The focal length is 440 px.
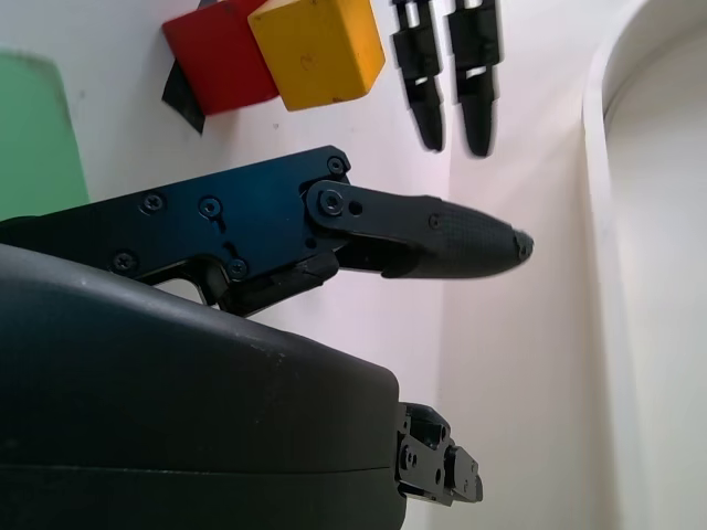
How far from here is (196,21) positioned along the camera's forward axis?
20.7 centimetres

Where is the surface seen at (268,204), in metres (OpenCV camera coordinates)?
(-0.019, -0.012, 0.089)

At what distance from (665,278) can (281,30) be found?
791mm

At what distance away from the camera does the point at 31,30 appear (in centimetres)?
16.1

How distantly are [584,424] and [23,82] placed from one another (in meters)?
0.74

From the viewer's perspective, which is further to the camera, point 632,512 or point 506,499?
point 506,499

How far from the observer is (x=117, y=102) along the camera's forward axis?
19.2 centimetres

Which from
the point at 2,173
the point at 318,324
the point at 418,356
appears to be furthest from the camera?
the point at 418,356

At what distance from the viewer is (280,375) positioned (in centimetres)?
6.9

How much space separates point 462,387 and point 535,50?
82.9cm

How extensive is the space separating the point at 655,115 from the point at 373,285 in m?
0.81

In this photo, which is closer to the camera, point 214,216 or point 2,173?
point 214,216

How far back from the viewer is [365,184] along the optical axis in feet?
1.48

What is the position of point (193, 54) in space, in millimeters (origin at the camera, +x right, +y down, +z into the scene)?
(-85, -107, 217)

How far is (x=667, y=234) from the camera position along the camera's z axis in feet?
2.54

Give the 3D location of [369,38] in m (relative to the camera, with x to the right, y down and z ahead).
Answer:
(0.003, -0.115, 0.218)

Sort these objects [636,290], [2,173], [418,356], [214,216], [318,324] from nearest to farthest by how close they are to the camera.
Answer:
[214,216] < [2,173] < [318,324] < [418,356] < [636,290]

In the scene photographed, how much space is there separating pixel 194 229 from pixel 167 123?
0.543 ft

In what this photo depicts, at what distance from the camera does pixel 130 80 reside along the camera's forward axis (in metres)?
0.20

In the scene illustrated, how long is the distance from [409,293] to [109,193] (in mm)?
422

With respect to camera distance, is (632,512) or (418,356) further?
(418,356)

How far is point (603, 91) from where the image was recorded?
865 millimetres

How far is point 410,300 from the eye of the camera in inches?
22.50
